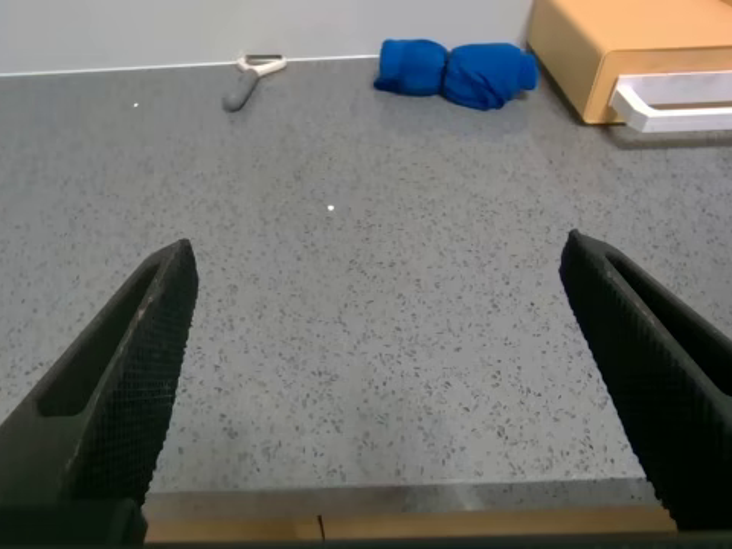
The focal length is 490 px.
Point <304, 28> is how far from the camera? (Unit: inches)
24.0 in

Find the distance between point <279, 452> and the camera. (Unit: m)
0.266 m

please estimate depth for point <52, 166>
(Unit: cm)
46.5 cm

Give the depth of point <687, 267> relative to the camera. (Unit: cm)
36.7 cm

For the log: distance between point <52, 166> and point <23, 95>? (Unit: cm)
19.8 cm

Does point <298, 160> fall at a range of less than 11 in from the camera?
no

